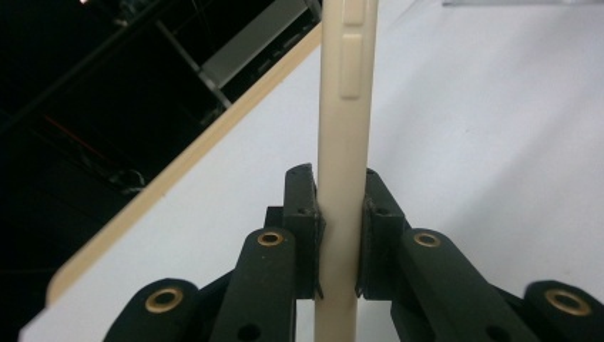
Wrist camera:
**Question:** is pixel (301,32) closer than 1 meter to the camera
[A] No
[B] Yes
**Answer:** [A]

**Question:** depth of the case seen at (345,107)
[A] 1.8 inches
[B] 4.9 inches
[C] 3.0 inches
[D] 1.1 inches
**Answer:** [C]

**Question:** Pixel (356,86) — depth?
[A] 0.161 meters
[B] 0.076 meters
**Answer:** [B]

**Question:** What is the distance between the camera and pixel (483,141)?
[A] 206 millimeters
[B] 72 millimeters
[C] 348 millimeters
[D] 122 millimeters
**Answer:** [A]

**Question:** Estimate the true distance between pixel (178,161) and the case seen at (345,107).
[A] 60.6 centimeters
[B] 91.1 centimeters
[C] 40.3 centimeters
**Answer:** [C]

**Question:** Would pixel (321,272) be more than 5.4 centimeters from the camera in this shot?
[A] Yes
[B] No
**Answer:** [A]

